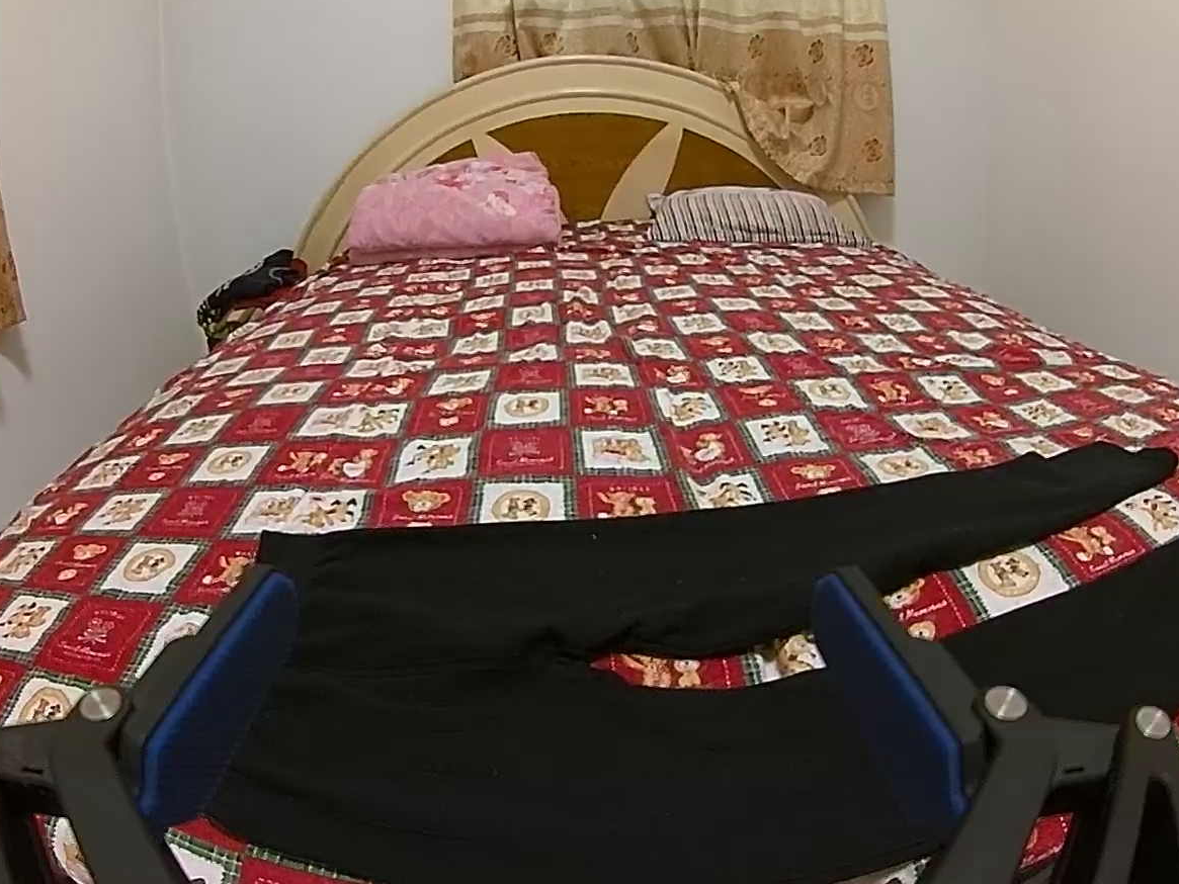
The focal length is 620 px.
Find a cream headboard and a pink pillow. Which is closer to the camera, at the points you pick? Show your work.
Cream headboard: at (616, 129), depth ≈ 182.7 cm
Pink pillow: at (470, 206), depth ≈ 156.9 cm
Depths: 156.9 < 182.7
Answer: pink pillow
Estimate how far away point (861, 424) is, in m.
0.618
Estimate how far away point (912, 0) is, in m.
1.602
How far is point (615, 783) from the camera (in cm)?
27.8
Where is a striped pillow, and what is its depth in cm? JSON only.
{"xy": [762, 215], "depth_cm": 160.5}
